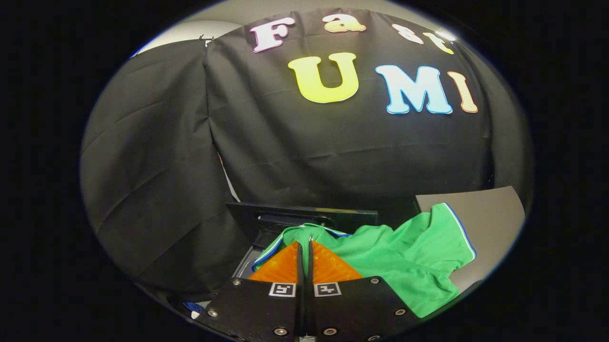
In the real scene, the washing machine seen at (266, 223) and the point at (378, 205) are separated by 0.670 m, point to point.
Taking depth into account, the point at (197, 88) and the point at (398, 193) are 1.288 m apart.
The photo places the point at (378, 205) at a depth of 0.794 m.
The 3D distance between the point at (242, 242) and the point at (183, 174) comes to 0.571 m.
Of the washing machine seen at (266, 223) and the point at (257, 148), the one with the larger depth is the point at (257, 148).
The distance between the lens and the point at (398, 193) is 0.742 m.
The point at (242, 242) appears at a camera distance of 0.815 m.
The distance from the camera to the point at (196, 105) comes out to 0.564 m.
